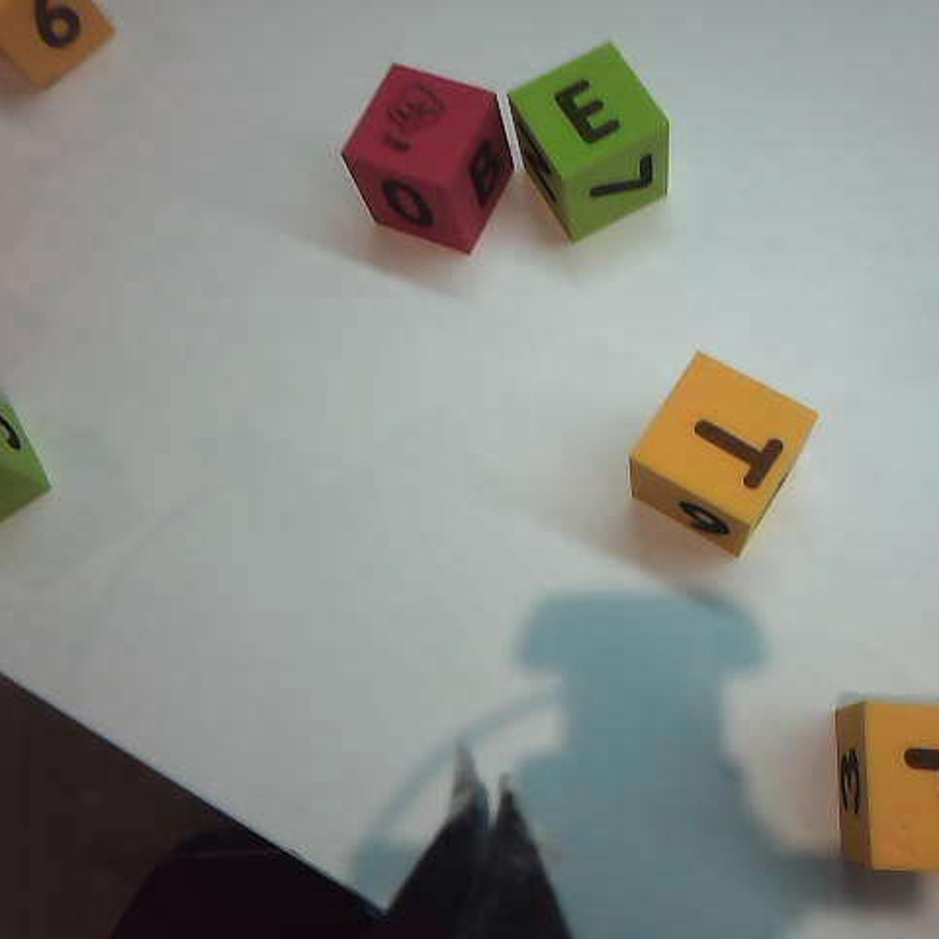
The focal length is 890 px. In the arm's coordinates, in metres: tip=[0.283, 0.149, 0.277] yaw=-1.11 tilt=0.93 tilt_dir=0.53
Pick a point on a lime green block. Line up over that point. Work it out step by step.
Lime green block: at (593, 132)
Where the gripper would land: (612, 819)
Gap right in the picture ~ -0.007 m
Gap up in the picture ~ 0.266 m
Picture right, in the arm's axes = (cos(yaw), sin(yaw)) = (cos(-1.11), sin(-1.11)) = (0.445, -0.896)
Picture up, in the arm's axes = (-sin(yaw), cos(yaw)) = (0.896, 0.445)
Move = gap right * picture right + gap up * picture up = -0.007 * (0.445, -0.896) + 0.266 * (0.896, 0.445) = (0.235, 0.125) m
Goal = tip + move = (0.283, 0.149) + (0.235, 0.125) = (0.518, 0.274) m
Length of the move = sqrt(0.235**2 + 0.125**2) = 0.266 m
Already lined up (within 0.02 m)? 0.266 >= 0.02, so no
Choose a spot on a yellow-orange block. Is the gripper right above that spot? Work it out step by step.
Yellow-orange block: at (938, 777)
Where the gripper would land: (612, 819)
Gap right in the picture ~ 0.105 m
Gap up in the picture ~ 0.015 m
Picture right, in the arm's axes = (cos(yaw), sin(yaw)) = (cos(-1.11), sin(-1.11)) = (0.445, -0.896)
Picture up, in the arm's axes = (-sin(yaw), cos(yaw)) = (0.896, 0.445)
Move = gap right * picture right + gap up * picture up = 0.105 * (0.445, -0.896) + 0.015 * (0.896, 0.445) = (0.060, -0.087) m
Goal = tip + move = (0.283, 0.149) + (0.060, -0.087) = (0.343, 0.062) m
Length of the move = sqrt(0.060**2 + (-0.087)**2) = 0.106 m
Lined up (within 0.02 m)? 0.106 >= 0.02, so no
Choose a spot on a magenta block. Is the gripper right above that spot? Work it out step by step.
Magenta block: at (429, 161)
Where the gripper would land: (612, 819)
Gap right in the picture ~ -0.075 m
Gap up in the picture ~ 0.252 m
Picture right, in the arm's axes = (cos(yaw), sin(yaw)) = (cos(-1.11), sin(-1.11)) = (0.445, -0.896)
Picture up, in the arm's axes = (-sin(yaw), cos(yaw)) = (0.896, 0.445)
Move = gap right * picture right + gap up * picture up = -0.075 * (0.445, -0.896) + 0.252 * (0.896, 0.445) = (0.192, 0.179) m
Goal = tip + move = (0.283, 0.149) + (0.192, 0.179) = (0.475, 0.328) m
Length of the move = sqrt(0.192**2 + 0.179**2) = 0.262 m
Lined up (within 0.02 m)? 0.262 >= 0.02, so no
